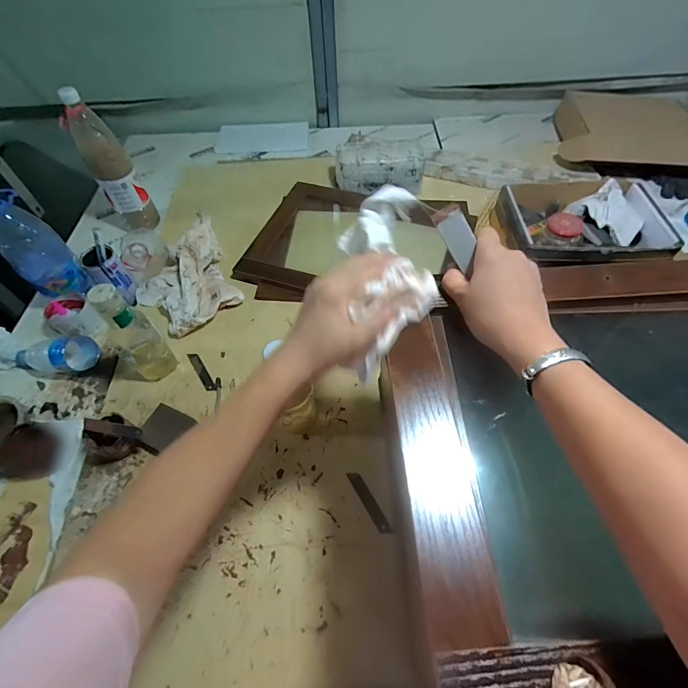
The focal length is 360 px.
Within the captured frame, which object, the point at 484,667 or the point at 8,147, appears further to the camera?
the point at 8,147

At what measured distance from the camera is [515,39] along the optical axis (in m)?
1.109

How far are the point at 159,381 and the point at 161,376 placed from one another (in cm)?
1.9

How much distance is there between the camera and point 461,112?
1228 mm

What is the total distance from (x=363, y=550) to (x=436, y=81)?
132.3cm

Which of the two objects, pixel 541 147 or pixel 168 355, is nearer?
pixel 168 355

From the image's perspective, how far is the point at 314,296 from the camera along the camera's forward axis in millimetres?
329

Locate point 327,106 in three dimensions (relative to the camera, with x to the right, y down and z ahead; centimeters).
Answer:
(-5.3, -75.5, 116.6)

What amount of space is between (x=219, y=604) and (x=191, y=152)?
3.872 feet

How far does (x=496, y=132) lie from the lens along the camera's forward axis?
119.9 centimetres

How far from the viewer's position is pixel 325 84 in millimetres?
1121

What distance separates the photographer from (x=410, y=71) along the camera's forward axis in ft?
3.693

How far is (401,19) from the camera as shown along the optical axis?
3.373 feet

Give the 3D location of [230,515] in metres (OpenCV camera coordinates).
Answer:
(-0.166, 0.252, 0.531)

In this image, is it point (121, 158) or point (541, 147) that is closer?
point (121, 158)

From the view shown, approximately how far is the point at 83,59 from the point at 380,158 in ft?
3.212

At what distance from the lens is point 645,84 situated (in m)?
1.188

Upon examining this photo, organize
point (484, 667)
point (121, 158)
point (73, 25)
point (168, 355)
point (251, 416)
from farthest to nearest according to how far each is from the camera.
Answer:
point (73, 25)
point (121, 158)
point (168, 355)
point (251, 416)
point (484, 667)

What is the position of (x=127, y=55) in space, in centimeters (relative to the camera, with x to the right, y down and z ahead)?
(-67.9, -90.5, 114.6)

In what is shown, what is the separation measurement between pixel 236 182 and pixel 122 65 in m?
0.602

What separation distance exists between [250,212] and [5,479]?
2.364 ft

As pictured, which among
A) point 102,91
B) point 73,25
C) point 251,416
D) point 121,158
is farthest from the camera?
point 102,91

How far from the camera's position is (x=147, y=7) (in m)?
1.109
